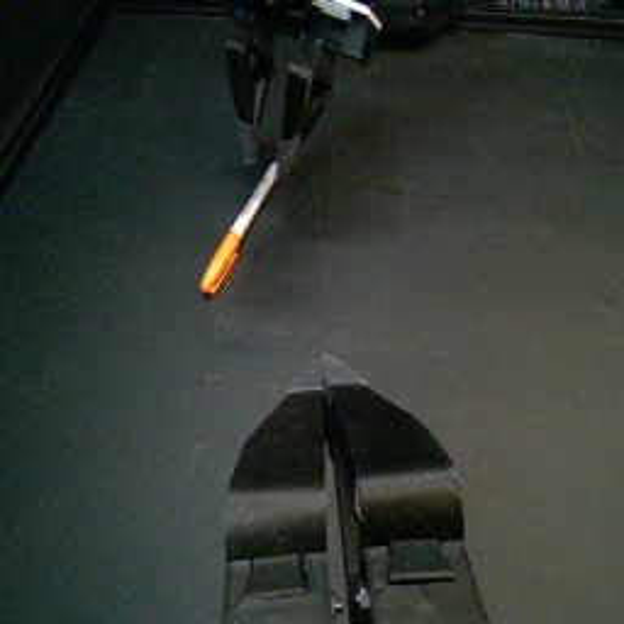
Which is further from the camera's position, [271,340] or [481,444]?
[271,340]

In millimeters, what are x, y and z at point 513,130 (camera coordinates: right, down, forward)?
(229, -158, 430)

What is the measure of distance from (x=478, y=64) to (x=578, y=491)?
15.81 inches

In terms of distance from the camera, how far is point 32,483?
274 millimetres

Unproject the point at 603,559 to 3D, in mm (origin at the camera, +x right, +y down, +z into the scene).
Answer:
(192, 120, 249)

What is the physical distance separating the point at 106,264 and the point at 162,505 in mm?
186

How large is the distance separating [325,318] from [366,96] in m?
0.25

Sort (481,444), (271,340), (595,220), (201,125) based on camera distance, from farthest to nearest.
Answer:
(201,125)
(595,220)
(271,340)
(481,444)

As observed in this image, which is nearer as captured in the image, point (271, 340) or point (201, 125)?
point (271, 340)

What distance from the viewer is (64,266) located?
0.36 metres

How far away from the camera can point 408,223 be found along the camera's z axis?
1.227ft

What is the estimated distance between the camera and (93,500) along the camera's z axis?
0.880ft

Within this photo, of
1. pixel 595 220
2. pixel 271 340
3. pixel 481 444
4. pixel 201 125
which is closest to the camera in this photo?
pixel 481 444

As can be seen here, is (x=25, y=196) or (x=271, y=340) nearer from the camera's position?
(x=271, y=340)

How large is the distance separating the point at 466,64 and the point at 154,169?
1.302ft

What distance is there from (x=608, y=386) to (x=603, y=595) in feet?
0.39

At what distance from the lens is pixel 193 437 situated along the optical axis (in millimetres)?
287

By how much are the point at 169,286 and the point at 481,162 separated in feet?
1.10

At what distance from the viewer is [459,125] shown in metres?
0.43

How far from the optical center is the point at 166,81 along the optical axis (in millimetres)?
479

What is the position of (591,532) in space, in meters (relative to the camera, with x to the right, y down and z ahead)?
(0.189, 0.110, 0.256)

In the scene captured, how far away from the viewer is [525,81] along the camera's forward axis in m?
0.47

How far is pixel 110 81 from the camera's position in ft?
1.58
